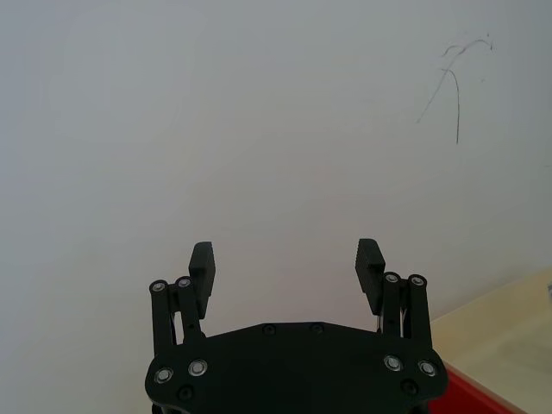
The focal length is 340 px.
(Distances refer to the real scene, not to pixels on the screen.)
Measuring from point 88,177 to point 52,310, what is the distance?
129 mm

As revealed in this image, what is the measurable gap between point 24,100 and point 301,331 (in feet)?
1.05

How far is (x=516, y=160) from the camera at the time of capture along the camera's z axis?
1.687 ft

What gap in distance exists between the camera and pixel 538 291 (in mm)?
550

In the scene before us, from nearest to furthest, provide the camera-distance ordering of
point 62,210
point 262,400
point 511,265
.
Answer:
point 262,400 → point 62,210 → point 511,265

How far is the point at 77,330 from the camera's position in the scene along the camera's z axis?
32.2 centimetres

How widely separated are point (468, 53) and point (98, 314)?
0.54 meters

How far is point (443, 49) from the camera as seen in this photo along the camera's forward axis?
43.3cm

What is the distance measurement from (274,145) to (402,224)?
21.5 centimetres

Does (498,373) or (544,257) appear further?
(544,257)

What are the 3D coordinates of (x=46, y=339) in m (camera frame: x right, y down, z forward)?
(-0.213, 0.122, 0.312)

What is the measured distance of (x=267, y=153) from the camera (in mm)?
379

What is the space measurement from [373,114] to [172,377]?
38.8cm

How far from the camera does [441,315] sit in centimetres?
52.3

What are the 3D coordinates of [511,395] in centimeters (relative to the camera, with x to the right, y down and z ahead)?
(29.9, 23.6, 42.4)

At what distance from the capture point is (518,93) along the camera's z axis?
0.49m

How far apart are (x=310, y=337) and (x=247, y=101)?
11.64 inches

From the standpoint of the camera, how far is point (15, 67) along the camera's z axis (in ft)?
0.94

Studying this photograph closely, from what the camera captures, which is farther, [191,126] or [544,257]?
[544,257]

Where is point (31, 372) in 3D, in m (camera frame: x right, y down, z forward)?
(-0.224, 0.151, 0.309)

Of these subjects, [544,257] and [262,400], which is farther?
[544,257]

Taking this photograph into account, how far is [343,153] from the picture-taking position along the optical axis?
0.41 meters

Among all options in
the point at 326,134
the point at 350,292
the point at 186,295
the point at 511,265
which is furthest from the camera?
the point at 511,265
